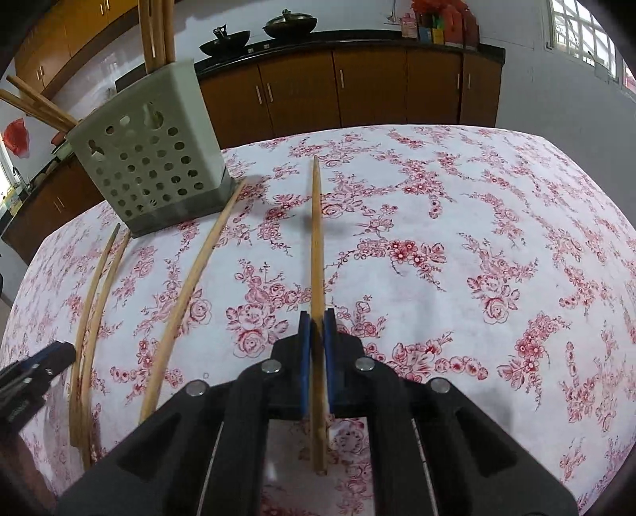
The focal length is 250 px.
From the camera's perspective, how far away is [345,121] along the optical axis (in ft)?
4.01

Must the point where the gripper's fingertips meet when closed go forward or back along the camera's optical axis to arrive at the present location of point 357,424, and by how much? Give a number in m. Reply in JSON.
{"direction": "back", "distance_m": 0.036}

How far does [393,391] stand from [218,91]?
1.40 m

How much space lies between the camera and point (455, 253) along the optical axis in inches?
5.80

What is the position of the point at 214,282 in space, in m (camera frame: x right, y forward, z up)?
(-0.071, 0.159, -0.016)

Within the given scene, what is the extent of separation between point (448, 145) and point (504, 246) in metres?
0.18

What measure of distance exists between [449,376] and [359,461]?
0.06m

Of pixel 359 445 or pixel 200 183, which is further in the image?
pixel 200 183

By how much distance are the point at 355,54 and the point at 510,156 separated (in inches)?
44.69

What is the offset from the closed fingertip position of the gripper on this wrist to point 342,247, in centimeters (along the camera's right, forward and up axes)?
(1.6, 3.6, 4.5)

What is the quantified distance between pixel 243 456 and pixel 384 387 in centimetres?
4.7

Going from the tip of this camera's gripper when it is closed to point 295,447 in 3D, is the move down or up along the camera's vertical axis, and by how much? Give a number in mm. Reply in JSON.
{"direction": "down", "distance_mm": 52}

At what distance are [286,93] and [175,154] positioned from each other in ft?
3.89

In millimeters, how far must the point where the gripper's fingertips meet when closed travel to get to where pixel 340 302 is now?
19

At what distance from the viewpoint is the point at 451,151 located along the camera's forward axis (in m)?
0.24

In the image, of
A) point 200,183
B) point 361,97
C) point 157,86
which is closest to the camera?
point 157,86

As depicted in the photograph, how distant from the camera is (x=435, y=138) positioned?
0.890 ft

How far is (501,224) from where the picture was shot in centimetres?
15.9

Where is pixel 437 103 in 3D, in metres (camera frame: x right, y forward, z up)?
(0.727, 1.127, 0.945)

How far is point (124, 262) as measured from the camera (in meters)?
0.19

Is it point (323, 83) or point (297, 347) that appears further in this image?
point (323, 83)

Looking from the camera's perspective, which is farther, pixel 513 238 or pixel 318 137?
pixel 318 137

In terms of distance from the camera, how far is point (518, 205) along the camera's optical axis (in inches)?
6.77

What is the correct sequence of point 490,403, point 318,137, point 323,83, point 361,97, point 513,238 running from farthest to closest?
point 361,97 → point 323,83 → point 318,137 → point 513,238 → point 490,403

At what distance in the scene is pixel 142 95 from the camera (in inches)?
4.44

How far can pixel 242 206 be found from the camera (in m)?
0.21

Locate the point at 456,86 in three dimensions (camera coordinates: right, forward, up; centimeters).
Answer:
(84.9, 102.4, 105.4)
